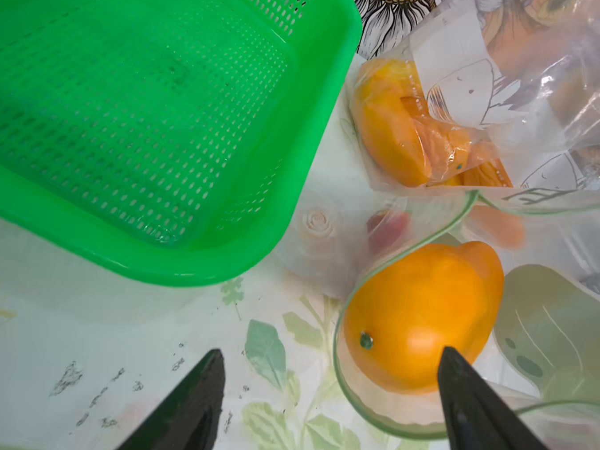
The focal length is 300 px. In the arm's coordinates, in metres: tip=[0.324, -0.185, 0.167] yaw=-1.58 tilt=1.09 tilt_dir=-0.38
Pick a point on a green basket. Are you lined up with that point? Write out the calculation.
Green basket: at (133, 72)
Going straight down, the gripper lands at: (206, 370)
Gap right in the image ≈ -0.106 m
Gap up in the image ≈ 0.216 m
Image right, in the arm's axes = (cos(yaw), sin(yaw)) = (cos(-1.58), sin(-1.58)) = (-0.009, -1.000)
Image up, in the arm's axes = (-sin(yaw), cos(yaw)) = (1.000, -0.009)
Move = gap right × image right + gap up × image up = -0.106 × (-0.009, -1.000) + 0.216 × (1.000, -0.009) = (0.217, 0.104) m
Target = tip + move = (0.324, -0.185) + (0.217, 0.104) = (0.541, -0.081) m
Length of the move = √(0.217² + 0.104²) = 0.241 m
Lined up (within 0.02 m)? 0.241 ≥ 0.02, so no
